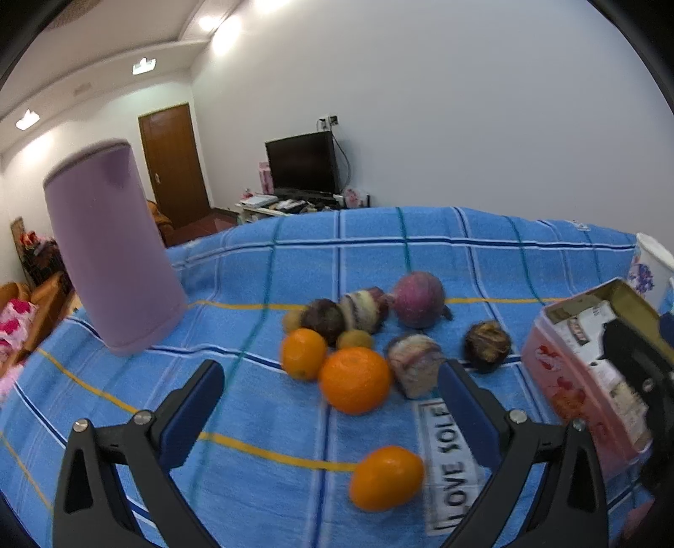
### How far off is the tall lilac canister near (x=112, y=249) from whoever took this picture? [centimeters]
18.7 centimeters

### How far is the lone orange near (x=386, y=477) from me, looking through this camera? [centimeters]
10.1 centimeters

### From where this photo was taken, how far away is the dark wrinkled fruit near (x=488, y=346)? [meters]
0.166 meters

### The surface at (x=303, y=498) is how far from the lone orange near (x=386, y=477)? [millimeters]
51 millimeters

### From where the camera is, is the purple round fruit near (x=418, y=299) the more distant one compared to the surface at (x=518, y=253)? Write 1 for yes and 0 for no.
0

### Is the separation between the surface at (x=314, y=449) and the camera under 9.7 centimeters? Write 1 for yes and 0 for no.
0

